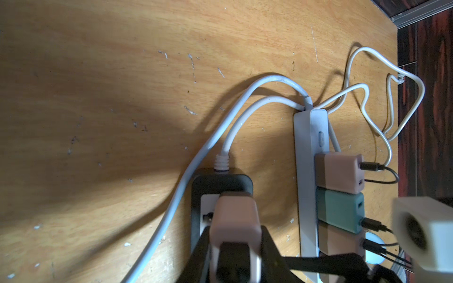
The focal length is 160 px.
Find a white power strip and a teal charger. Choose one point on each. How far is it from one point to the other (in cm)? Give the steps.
White power strip: pixel (310, 120), depth ~ 20.4 cm
Teal charger: pixel (340, 207), depth ~ 18.6 cm
Difference across the image ~ 10.2 cm
Depth difference = 20.4 - 18.6 = 1.8 cm
Total distance = sqrt(difference across the image**2 + depth difference**2) = sqrt(10.2**2 + 1.8**2) = 10.4 cm
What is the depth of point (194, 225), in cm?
11.9
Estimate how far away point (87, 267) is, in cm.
10.8
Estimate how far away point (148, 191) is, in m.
0.13
